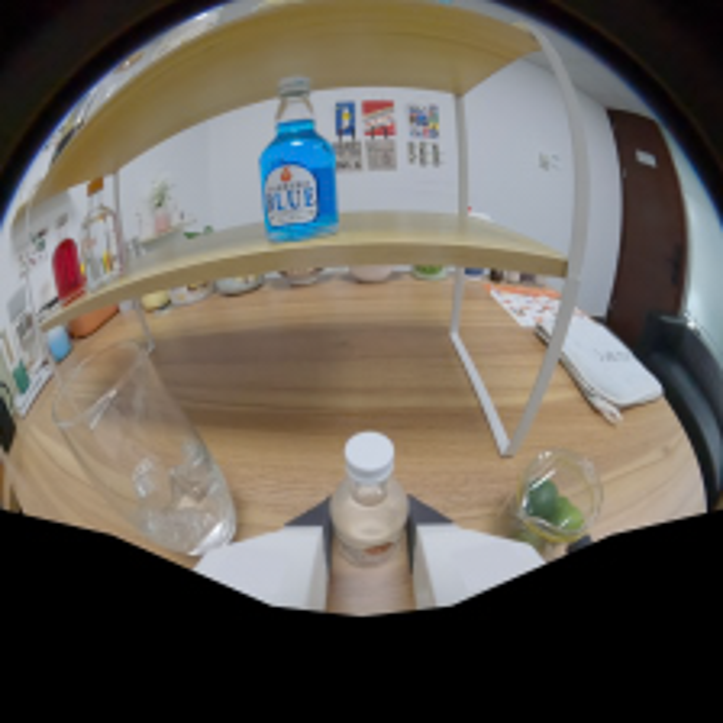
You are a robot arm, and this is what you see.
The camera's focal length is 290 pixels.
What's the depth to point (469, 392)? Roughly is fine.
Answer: ~27 cm
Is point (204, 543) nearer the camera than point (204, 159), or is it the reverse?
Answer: point (204, 543)
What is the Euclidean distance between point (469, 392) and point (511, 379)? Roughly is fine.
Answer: ~6 cm
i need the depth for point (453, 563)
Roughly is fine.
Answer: ~7 cm
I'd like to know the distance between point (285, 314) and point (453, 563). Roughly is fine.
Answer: ~43 cm
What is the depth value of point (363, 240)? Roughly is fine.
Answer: ~12 cm
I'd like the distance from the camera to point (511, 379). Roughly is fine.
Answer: ~28 cm
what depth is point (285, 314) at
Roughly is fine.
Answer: ~44 cm
